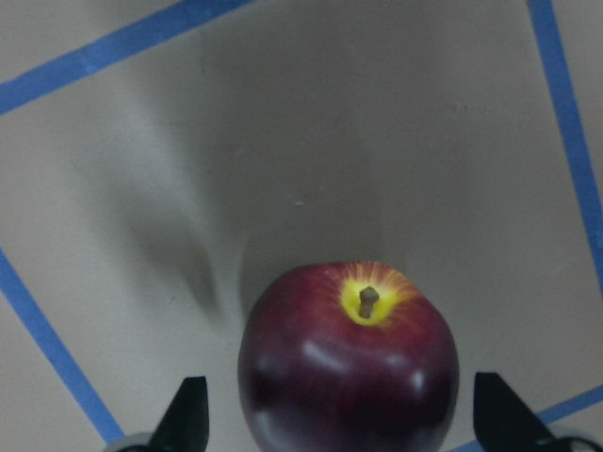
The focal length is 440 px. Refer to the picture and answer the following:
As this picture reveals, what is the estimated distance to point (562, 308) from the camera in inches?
8.44

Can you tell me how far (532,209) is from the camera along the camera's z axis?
19.8 cm

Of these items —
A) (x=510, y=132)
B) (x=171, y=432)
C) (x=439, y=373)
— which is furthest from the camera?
(x=510, y=132)

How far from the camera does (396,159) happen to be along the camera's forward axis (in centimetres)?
18.7

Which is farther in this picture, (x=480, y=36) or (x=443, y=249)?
(x=443, y=249)

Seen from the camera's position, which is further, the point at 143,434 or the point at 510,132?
the point at 143,434

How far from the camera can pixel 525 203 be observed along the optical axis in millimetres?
197

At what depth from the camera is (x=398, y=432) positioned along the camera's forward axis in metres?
0.152

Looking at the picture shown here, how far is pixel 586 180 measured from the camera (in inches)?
7.61

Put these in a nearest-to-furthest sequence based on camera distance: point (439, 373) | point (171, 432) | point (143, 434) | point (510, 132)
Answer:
point (171, 432)
point (439, 373)
point (510, 132)
point (143, 434)

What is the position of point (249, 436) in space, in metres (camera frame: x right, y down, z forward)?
(-0.030, 0.105, 0.220)

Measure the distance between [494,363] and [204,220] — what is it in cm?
15.8

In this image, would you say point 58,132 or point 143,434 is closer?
point 58,132

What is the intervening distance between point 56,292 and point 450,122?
18.1 cm

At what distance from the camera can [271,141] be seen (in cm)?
18.1

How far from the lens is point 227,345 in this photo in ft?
0.673

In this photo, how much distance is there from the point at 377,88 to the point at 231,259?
3.74 inches

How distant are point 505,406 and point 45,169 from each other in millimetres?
182

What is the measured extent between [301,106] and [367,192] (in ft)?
0.150

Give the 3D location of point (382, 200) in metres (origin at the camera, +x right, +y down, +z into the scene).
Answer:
(0.032, -0.011, 0.192)

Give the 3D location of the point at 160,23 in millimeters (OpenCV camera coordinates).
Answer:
(-54, -74, 161)

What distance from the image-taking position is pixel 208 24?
16.4 cm
